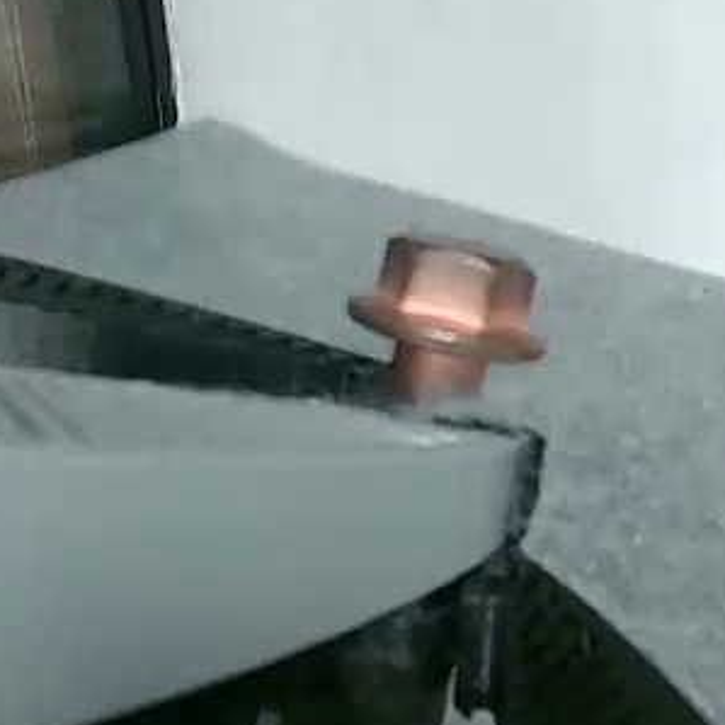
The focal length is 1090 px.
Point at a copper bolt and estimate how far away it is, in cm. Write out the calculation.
Pixel: (452, 299)
Edges: (434, 238), (456, 394)
Size in the image = √((456 − 434)² + (394 − 238)²) = 158 px
Real size ≈ 1.8 cm
Distance = focal length × real size ÷ size in the image = 1090 × 1.8 ÷ 158 = 12.4 cm
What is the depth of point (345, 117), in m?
0.691
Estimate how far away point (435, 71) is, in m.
0.627
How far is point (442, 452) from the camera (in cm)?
10.0
